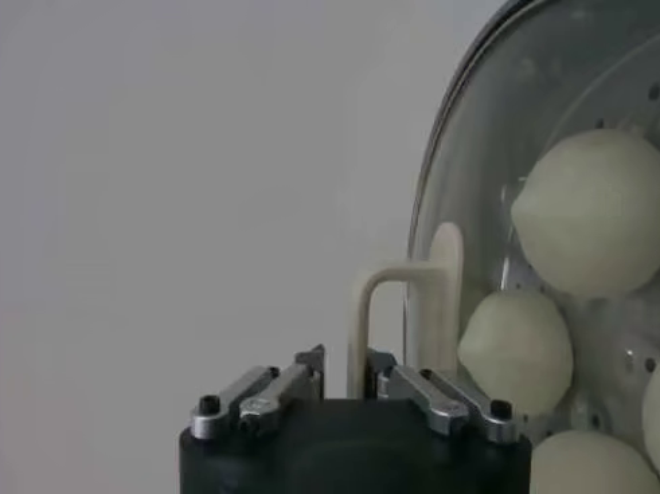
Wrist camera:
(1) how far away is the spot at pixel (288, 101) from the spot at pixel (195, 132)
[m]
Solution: 0.106 meters.
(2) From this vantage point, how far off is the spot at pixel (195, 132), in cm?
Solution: 47.9 centimeters.
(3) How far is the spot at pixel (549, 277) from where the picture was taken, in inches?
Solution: 8.0 inches.
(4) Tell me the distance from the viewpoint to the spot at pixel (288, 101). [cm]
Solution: 47.4 centimeters.
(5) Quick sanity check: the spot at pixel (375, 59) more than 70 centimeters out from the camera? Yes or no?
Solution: No.
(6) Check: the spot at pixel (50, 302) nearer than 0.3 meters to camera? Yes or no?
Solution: No.
